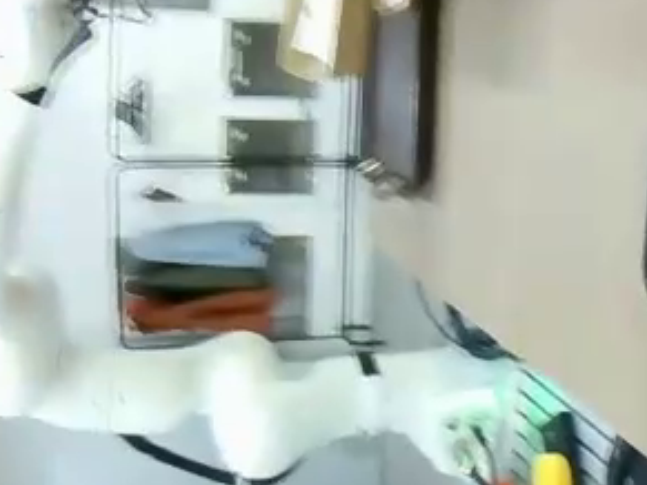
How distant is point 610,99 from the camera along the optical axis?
53.5 centimetres

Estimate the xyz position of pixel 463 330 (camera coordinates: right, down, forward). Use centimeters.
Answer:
(19.4, 12.2, 110.9)

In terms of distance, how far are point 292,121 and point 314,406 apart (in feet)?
12.556

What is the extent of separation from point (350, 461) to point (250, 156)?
1.880 meters

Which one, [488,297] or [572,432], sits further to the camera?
[572,432]

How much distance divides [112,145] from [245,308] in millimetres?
1239

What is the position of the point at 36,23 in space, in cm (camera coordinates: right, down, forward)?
(-26.7, -20.0, 69.5)

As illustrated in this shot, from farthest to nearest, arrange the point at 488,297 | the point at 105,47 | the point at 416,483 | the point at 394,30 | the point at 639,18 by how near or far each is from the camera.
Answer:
the point at 105,47 > the point at 416,483 > the point at 394,30 > the point at 488,297 > the point at 639,18

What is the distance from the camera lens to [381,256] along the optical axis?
4.660 m

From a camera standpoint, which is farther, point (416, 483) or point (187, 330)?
point (187, 330)

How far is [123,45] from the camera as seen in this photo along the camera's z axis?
4.563 m

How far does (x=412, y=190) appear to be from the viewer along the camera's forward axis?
37.74 inches

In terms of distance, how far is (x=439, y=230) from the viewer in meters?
0.908

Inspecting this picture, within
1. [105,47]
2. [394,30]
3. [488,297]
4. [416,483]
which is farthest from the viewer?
[105,47]

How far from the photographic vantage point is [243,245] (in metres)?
4.766

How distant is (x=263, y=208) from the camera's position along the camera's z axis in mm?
4773

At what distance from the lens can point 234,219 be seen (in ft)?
15.593

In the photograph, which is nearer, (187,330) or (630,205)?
(630,205)

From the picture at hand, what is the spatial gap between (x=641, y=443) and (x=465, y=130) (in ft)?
1.359

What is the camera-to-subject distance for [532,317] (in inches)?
26.08

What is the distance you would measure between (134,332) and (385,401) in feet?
12.598

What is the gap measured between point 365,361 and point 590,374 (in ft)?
1.820

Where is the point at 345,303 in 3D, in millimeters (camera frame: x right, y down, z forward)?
(130, 367, 4865)
